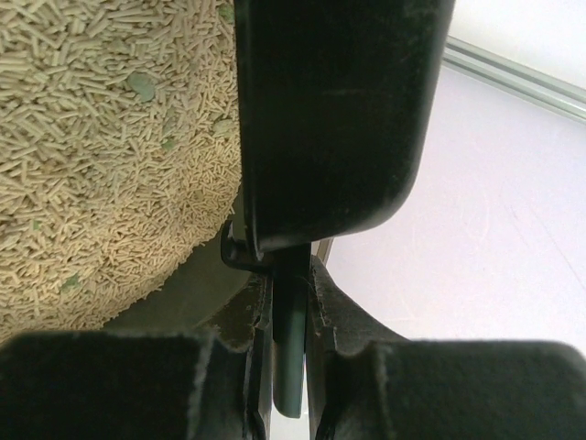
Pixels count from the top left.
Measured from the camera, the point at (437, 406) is 3 cm away.
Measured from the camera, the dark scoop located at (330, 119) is 7 cm away.
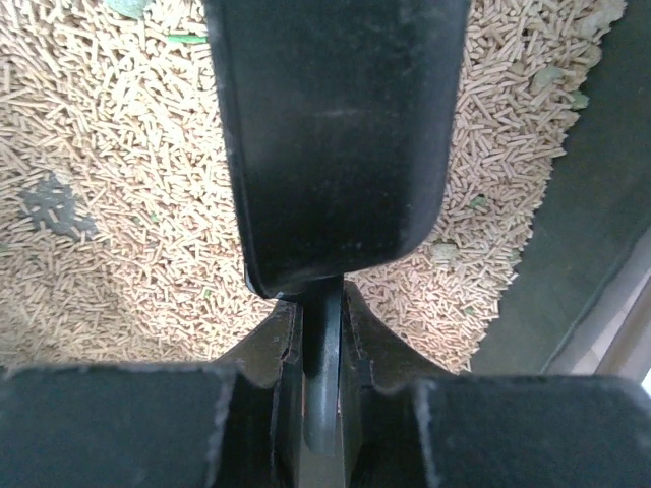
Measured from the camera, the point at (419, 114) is 7 cm away.
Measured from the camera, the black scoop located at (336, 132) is 7 cm away.
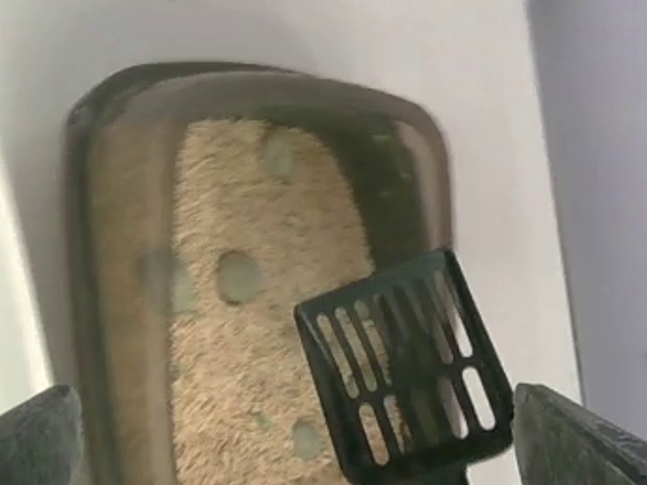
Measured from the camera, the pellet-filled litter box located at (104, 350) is 36 cm away.
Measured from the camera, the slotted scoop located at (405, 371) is 40 cm away.
